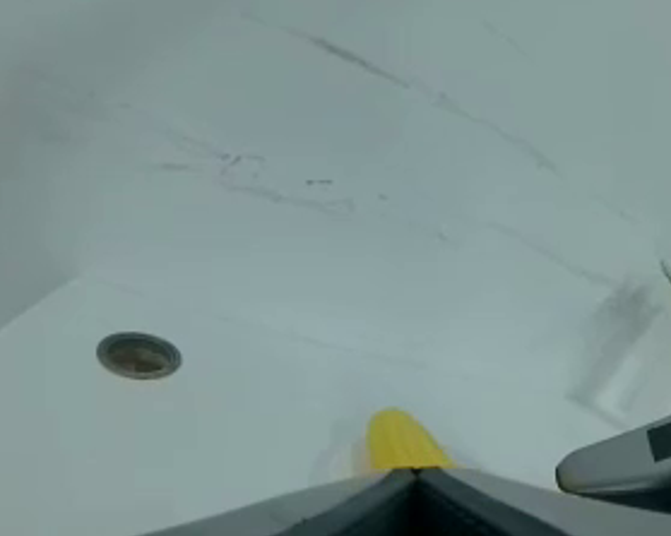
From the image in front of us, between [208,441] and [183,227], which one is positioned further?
[183,227]

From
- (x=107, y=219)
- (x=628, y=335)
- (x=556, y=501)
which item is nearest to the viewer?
(x=556, y=501)

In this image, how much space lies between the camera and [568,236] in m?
0.458

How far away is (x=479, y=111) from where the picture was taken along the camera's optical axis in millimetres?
397

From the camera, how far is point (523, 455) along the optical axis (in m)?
0.322

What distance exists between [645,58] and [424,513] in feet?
2.219

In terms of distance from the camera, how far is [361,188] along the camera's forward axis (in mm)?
405

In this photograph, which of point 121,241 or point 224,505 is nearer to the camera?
point 224,505

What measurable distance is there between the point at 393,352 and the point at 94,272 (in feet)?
1.216

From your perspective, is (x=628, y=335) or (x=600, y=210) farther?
(x=628, y=335)

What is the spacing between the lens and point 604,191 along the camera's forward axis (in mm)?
447

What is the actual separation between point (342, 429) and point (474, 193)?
31.4 cm

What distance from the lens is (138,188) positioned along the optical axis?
37.4 cm

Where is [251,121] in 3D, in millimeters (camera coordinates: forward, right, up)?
(372, -90, 152)

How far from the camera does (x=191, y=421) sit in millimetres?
249

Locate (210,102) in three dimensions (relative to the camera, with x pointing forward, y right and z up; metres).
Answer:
(0.362, -0.132, 0.170)

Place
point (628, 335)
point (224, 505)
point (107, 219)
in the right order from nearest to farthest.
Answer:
point (224, 505), point (107, 219), point (628, 335)

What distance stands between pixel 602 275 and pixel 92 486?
658mm

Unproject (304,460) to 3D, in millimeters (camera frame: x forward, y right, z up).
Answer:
(245, -26, -138)

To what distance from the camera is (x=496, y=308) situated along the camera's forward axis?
1.546 ft

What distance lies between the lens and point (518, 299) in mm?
472

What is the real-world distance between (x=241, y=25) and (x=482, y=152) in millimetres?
305
